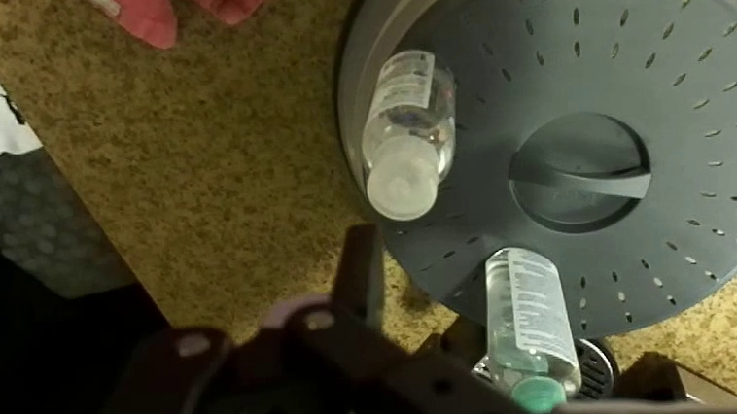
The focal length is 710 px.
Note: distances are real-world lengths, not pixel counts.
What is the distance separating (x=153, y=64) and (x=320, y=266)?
0.163m

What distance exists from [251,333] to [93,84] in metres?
0.198

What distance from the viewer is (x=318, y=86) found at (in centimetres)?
41.5

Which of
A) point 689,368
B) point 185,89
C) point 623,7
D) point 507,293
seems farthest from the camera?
point 689,368

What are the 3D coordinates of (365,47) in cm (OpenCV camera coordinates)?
(-0.1, -8.2, 36.7)

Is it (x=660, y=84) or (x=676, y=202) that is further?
(x=676, y=202)

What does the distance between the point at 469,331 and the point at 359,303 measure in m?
0.353

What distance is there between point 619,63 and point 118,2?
0.248 m

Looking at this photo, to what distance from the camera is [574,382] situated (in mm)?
294

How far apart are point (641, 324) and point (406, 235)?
0.450ft

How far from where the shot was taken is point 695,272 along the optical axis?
13.92 inches

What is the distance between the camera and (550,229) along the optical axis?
351 mm

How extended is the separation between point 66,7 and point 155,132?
0.083 m

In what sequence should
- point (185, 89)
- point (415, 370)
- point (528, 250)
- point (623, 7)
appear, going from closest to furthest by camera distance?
point (415, 370)
point (623, 7)
point (528, 250)
point (185, 89)

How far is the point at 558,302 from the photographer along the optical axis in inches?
12.81

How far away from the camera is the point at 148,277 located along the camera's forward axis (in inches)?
19.68

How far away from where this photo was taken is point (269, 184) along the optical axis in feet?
1.485

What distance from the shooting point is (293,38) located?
40.3cm

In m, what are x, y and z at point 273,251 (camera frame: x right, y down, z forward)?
(-0.061, 0.029, 0.479)

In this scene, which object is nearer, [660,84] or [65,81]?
[660,84]

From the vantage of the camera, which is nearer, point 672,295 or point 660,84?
point 660,84

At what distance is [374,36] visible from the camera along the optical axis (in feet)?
1.173

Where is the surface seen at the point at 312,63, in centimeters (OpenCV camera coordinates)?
(-3.1, -8.2, 40.9)
